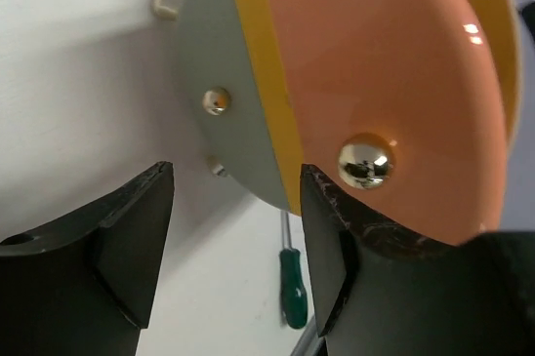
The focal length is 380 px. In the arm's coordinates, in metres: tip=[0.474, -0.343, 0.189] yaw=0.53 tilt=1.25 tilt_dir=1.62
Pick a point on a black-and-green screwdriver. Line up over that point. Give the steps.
Black-and-green screwdriver: pixel (294, 304)
Where the gripper would land: (33, 169)
Offset right in the picture ≈ 0.316 m
Offset up in the picture ≈ -0.164 m
Picture right, in the arm's axes = (cos(yaw), sin(yaw)) = (cos(0.53), sin(0.53)) = (0.863, 0.506)
Picture up, in the arm's axes = (-sin(yaw), cos(yaw)) = (-0.506, 0.863)
Move = offset right · picture right + offset up · picture up = 0.316 · (0.863, 0.506) + (-0.164) · (-0.506, 0.863) = (0.356, 0.018) m
New position = tip + move = (0.474, -0.343) + (0.356, 0.018) = (0.830, -0.325) m
Length of the move = √(0.356² + 0.018²) = 0.356 m
Already lined up (within 0.02 m)? 0.356 ≥ 0.02, so no
